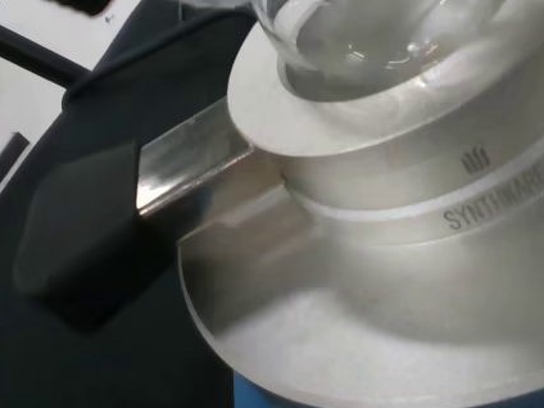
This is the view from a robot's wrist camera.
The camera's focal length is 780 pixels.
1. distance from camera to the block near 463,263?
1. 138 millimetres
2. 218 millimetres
1
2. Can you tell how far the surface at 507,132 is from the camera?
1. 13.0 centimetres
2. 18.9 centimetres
1
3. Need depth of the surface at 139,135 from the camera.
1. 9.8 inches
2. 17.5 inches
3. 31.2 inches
2
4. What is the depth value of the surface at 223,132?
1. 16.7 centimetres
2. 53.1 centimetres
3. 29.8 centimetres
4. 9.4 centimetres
1
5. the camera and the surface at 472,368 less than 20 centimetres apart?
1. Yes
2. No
1
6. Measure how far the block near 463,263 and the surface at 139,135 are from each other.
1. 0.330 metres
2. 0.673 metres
1
